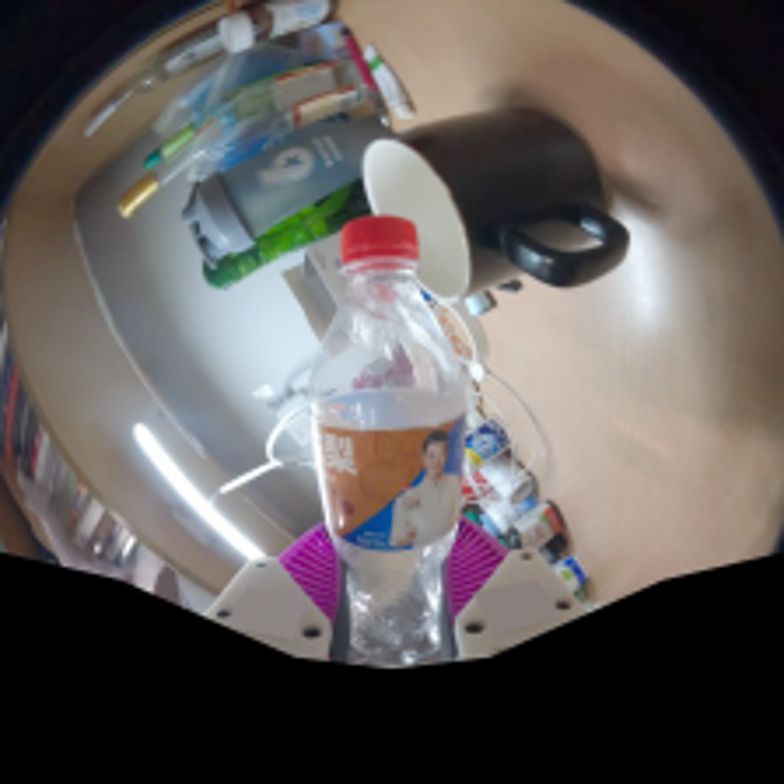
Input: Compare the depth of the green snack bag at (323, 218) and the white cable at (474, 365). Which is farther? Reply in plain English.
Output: the white cable
